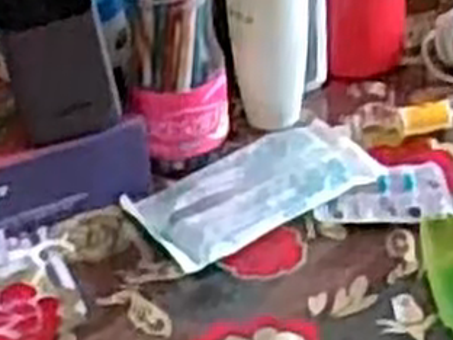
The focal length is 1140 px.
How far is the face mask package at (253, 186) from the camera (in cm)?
65.6
